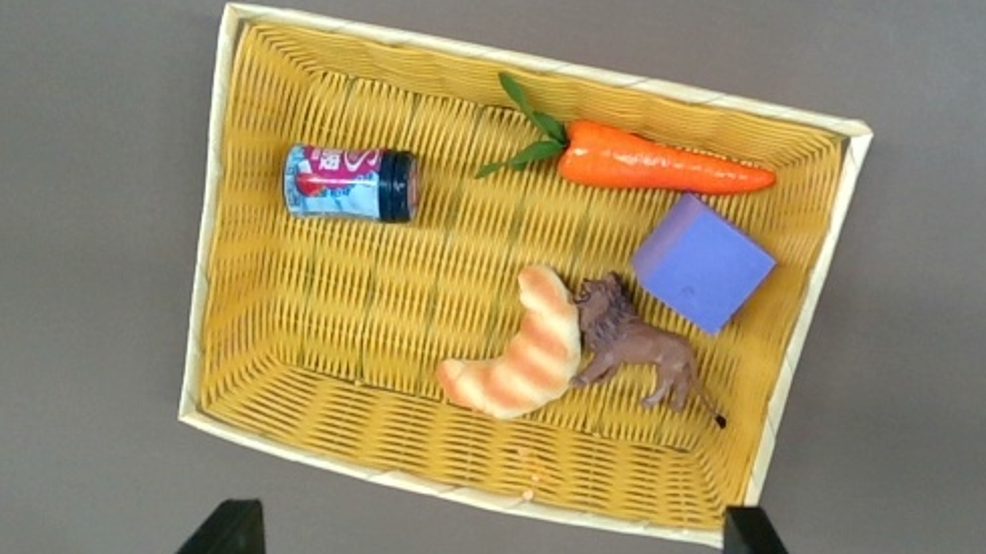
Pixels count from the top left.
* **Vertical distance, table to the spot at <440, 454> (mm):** 38
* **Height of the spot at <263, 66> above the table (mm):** 41
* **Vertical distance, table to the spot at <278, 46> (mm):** 35
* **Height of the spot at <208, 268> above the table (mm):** 58
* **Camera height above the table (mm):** 530
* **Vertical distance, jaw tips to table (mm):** 383
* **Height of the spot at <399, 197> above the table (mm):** 47
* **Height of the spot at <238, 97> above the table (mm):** 55
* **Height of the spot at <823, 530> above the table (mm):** 0
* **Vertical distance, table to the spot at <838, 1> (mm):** 0
